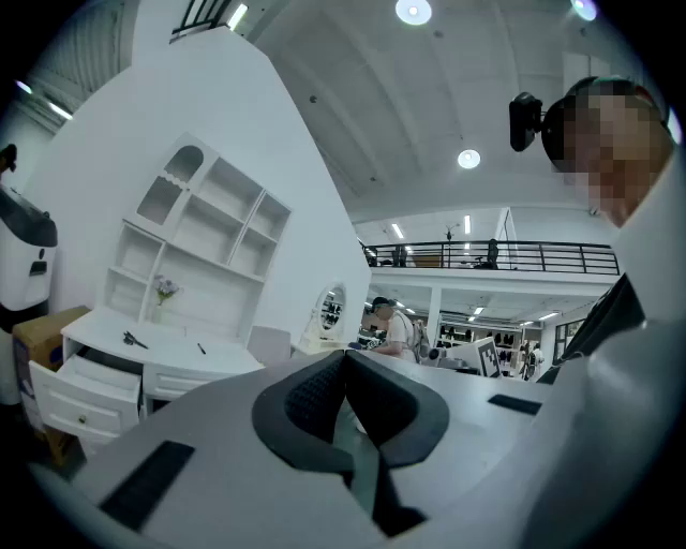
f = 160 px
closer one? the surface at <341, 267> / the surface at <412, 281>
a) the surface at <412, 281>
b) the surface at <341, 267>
b)
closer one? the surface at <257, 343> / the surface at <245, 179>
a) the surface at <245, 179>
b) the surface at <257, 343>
a)
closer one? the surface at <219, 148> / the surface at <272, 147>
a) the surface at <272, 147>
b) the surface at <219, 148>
b)
